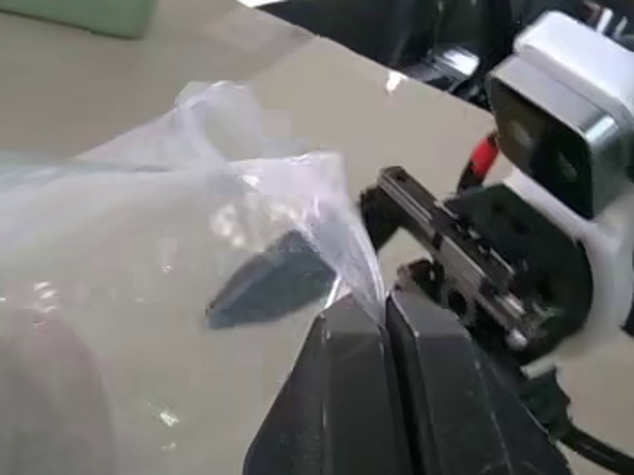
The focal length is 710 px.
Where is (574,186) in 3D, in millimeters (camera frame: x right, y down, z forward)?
(67, -13, 184)

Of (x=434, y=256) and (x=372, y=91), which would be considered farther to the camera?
(x=372, y=91)

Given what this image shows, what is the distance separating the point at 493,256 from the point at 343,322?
5.52 inches

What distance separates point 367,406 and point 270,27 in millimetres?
646

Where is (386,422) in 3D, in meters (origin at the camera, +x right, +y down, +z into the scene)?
(0.006, 0.017, 0.065)

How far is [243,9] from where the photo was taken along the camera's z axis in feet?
2.254

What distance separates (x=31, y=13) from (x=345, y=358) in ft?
1.650

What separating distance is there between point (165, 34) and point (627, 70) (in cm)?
46.1

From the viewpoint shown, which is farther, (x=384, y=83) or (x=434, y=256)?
(x=384, y=83)

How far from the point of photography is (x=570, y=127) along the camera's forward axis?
170mm

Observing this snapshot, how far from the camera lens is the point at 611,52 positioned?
0.179m

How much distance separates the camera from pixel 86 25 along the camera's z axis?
1.706 ft

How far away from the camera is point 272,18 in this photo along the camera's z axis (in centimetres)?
68.9

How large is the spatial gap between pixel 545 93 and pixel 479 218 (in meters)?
0.050

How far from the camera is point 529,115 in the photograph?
0.179m

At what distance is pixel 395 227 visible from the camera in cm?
24.1

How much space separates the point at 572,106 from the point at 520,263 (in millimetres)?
53

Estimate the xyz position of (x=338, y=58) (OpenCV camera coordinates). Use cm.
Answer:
(2.0, -16.7, 67.3)

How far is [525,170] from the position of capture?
0.641 feet

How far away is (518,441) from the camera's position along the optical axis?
64 millimetres
